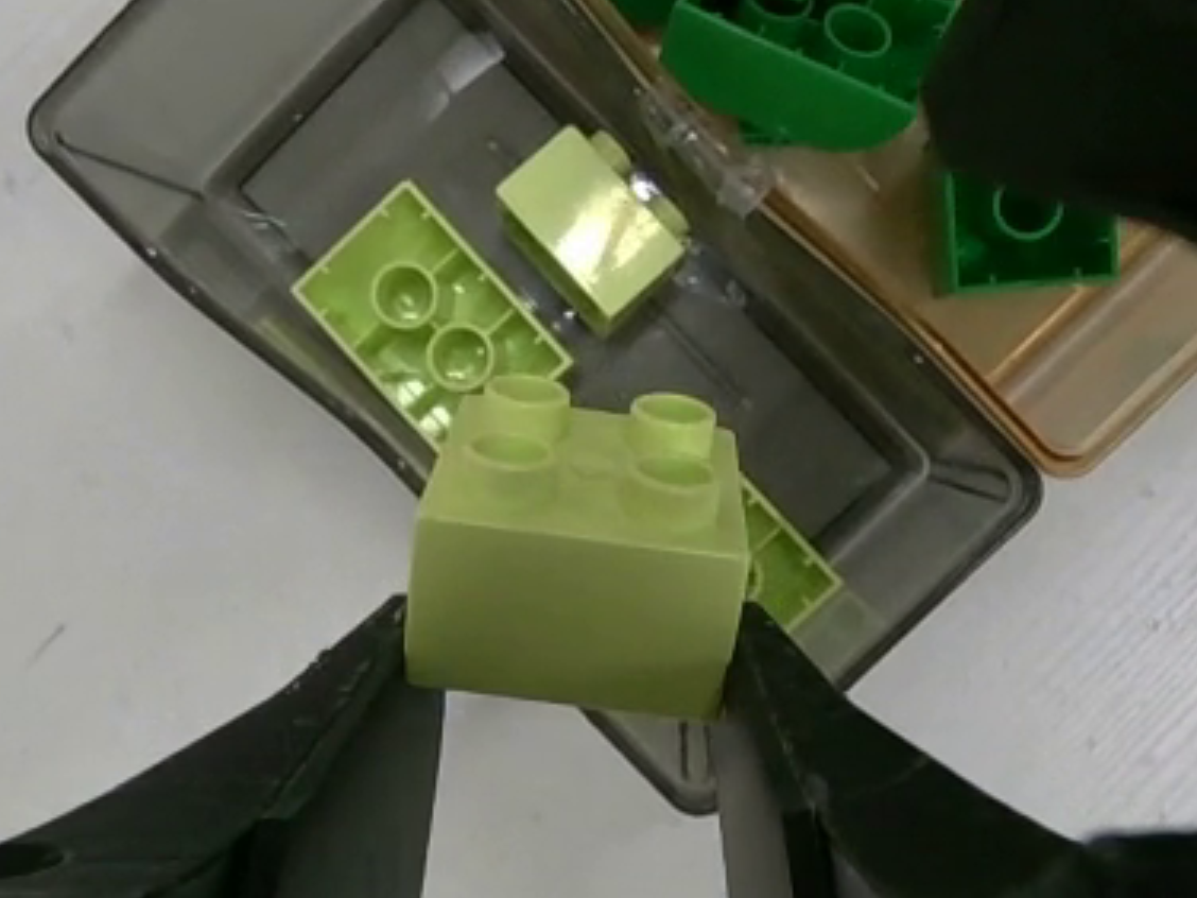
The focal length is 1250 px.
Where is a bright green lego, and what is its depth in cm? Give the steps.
Location: (580, 536)
Endpoints: (419, 527), (745, 565)
Size in pixels = √((745 − 419)² + (565 − 527)²) = 328 px
Physical size ≈ 3.0 cm
Distance = focal length × physical size / size in pixels = 1250 × 3.0 / 328 = 11.4 cm
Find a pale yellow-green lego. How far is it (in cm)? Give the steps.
Location: (606, 246)
Endpoints: (532, 160), (652, 287)
Size in pixels = √((652 − 532)² + (287 − 160)²) = 175 px
Physical size ≈ 3.2 cm
Distance = focal length × physical size / size in pixels = 1250 × 3.2 / 175 = 22.9 cm
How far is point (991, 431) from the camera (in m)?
0.198
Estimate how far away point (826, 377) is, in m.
0.260
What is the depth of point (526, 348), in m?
0.242
